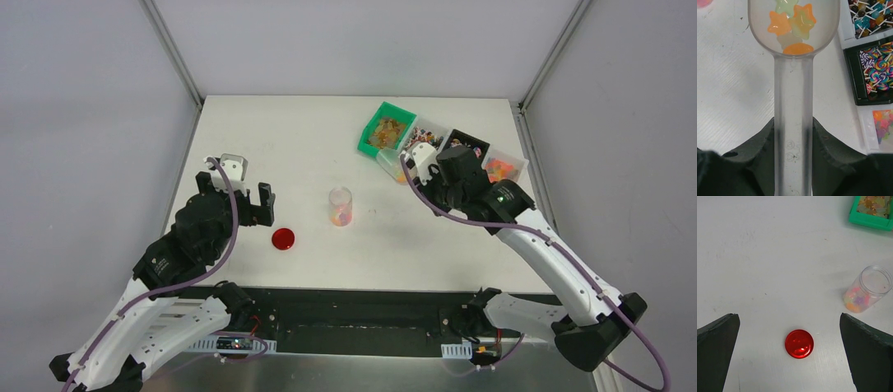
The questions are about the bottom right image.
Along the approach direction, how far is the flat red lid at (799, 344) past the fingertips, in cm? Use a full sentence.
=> Along where the gripper points, the separation between its tips and the flat red lid at (799, 344) is 8.9 centimeters.
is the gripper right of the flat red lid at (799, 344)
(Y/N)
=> N
